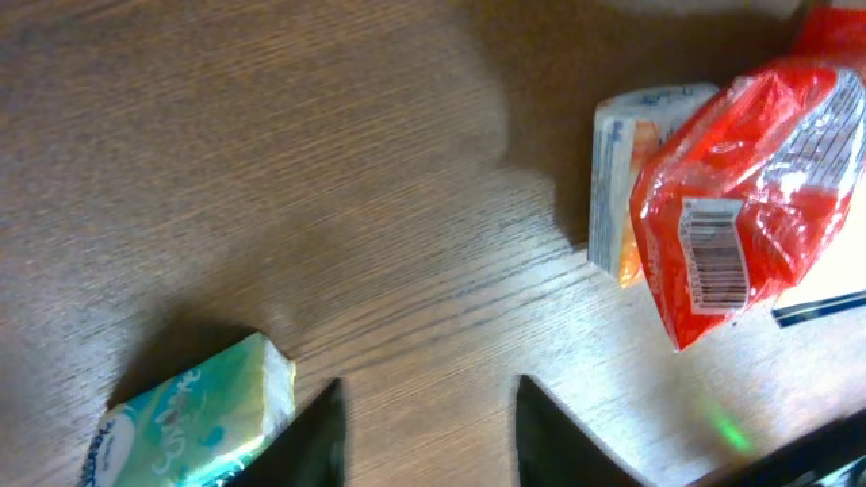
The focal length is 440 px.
[request] I'm wondering whether the barcode near (x=708, y=221) is less wide than 0.3 inches. (yes/no)
[reply] no
[request] The barcode near (x=708, y=221) — how long is it?
[reply] 1.6 inches
